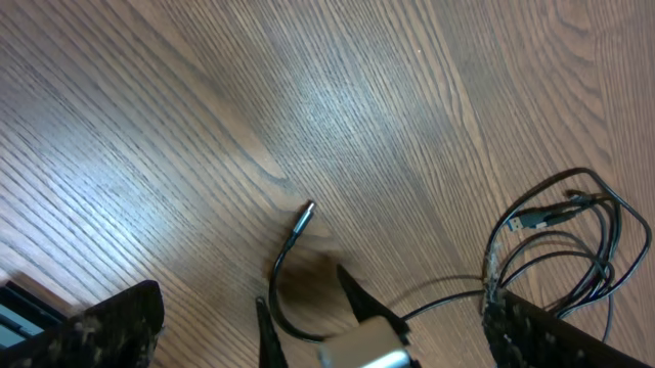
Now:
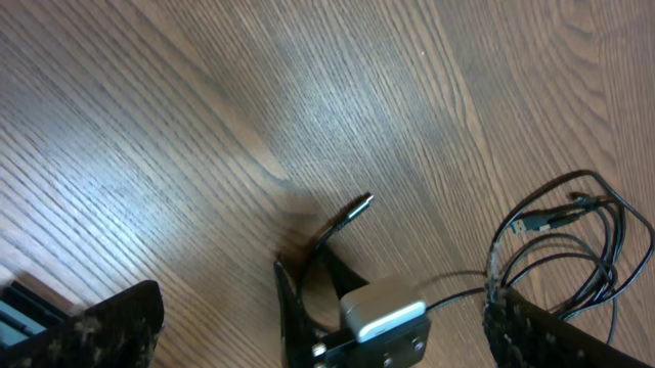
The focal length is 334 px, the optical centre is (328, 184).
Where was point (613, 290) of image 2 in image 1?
[609, 287]
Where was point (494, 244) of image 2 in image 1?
[493, 244]
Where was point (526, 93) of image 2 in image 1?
[522, 91]
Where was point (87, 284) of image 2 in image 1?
[83, 284]
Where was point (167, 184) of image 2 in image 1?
[163, 183]
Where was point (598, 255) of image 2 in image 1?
[594, 252]
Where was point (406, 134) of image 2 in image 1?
[403, 132]
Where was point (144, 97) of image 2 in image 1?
[139, 96]
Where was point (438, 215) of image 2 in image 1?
[435, 213]
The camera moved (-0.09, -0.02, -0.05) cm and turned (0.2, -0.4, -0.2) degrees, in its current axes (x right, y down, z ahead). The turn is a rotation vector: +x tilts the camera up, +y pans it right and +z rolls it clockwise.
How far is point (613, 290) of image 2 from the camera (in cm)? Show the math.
Match in image 1: (609, 287)
Lens distortion: small
With the camera's turn undone = (609, 287) rotated by (-0.2, 0.4, 0.2) degrees = (613, 290)
Disparity in x = 613 − 613 = 0 px, too small to triangulate
Estimated depth ≈ 40.8 cm
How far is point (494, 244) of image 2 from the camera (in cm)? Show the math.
Match in image 1: (493, 244)
Lens distortion: small
With the camera's turn undone = (493, 244) rotated by (-0.2, 0.4, 0.2) degrees = (496, 246)
Disparity in x = 496 − 494 = 2 px, too small to triangulate
Estimated depth ≈ 34.0 cm
